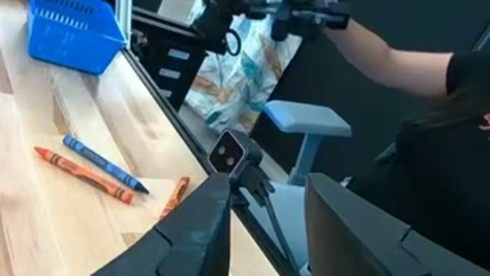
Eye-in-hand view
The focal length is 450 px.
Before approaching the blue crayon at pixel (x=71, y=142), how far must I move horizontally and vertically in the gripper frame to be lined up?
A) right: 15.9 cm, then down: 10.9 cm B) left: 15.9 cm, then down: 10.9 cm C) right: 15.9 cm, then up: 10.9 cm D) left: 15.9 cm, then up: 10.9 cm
B) left: 15.9 cm, then down: 10.9 cm
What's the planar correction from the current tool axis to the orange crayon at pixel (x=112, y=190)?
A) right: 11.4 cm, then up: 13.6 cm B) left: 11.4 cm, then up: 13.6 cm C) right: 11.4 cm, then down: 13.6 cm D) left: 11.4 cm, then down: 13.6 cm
D) left: 11.4 cm, then down: 13.6 cm
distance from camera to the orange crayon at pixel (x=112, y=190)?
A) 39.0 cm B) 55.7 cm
A) 39.0 cm
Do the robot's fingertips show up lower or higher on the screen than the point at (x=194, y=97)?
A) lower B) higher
A) lower
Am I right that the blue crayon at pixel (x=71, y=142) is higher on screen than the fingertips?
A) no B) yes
B) yes
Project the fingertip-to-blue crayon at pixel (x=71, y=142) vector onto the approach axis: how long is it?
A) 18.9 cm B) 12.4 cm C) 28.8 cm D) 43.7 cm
C) 28.8 cm
